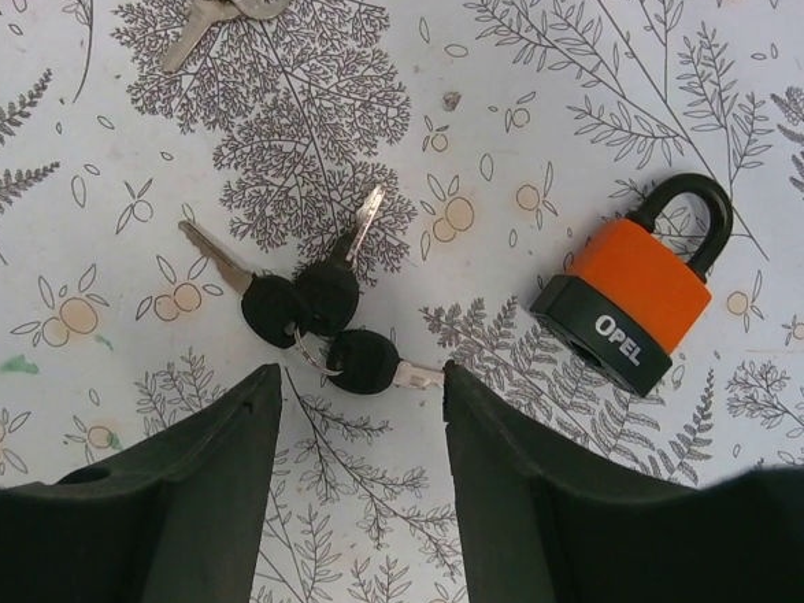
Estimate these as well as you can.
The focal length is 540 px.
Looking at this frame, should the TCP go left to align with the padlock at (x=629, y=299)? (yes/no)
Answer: No
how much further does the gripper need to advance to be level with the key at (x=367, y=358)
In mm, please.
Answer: 21 millimeters
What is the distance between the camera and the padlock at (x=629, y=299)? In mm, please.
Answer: 167 millimeters
